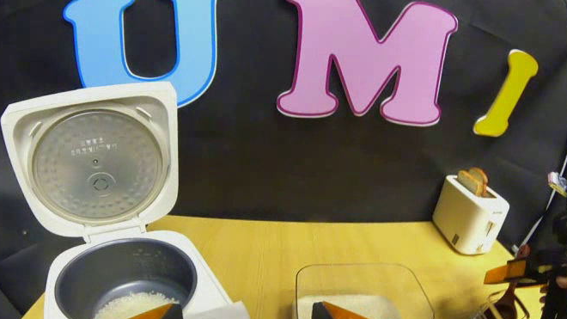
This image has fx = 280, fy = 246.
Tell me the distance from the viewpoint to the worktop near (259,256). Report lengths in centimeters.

approx. 56 cm

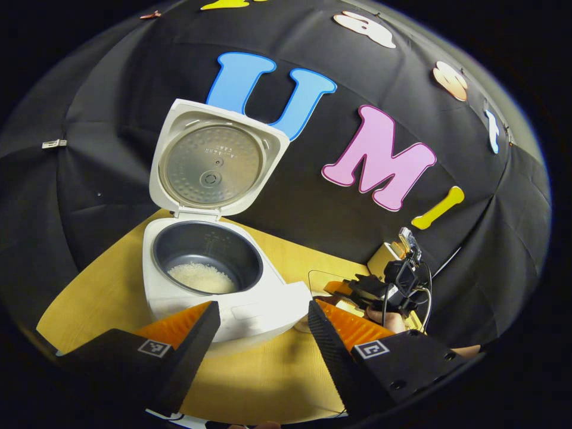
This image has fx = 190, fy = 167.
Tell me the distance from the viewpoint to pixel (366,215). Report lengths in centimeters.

approx. 67 cm

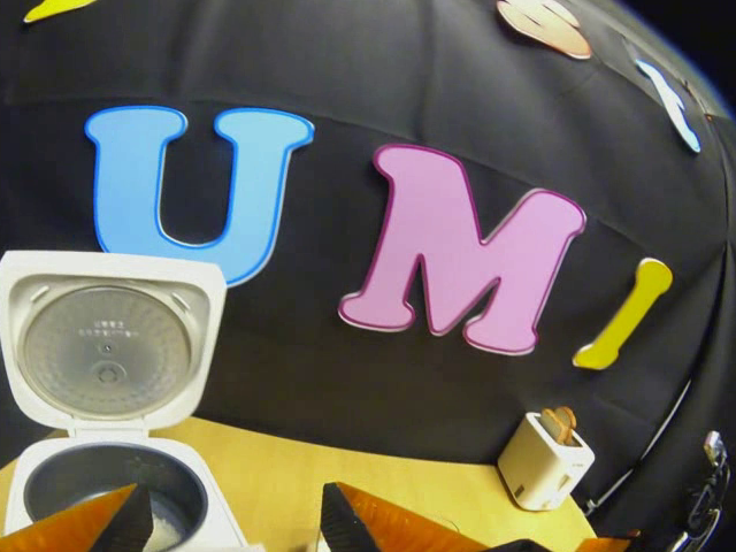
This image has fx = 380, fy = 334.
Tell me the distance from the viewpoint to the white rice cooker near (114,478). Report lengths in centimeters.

approx. 30 cm

